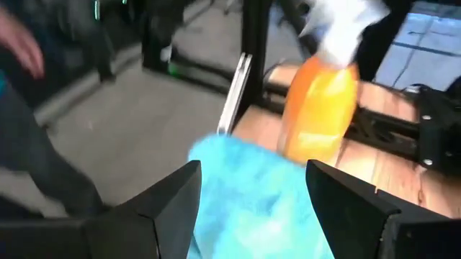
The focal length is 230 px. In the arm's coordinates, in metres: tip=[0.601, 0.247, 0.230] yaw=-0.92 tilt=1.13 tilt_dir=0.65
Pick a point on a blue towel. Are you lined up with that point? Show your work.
Blue towel: pixel (224, 155)
Where the gripper would land if it went straight down: below the image
Gap right in the image ≈ -0.027 m
Gap up in the image ≈ 0.151 m
Image right, in the arm's axes = (cos(yaw), sin(yaw)) = (cos(-0.92), sin(-0.92)) = (0.606, -0.796)
Image up, in the arm's axes = (-sin(yaw), cos(yaw)) = (0.796, 0.606)
Move = gap right × image right + gap up × image up = -0.027 × (0.606, -0.796) + 0.151 × (0.796, 0.606) = (0.104, 0.113) m
Target = tip + move = (0.601, 0.247) + (0.104, 0.113) = (0.705, 0.360) m
Distance to move = √(0.104² + 0.113²) = 0.154 m
Lined up (within 0.02 m)? 0.154 ≥ 0.02, so no
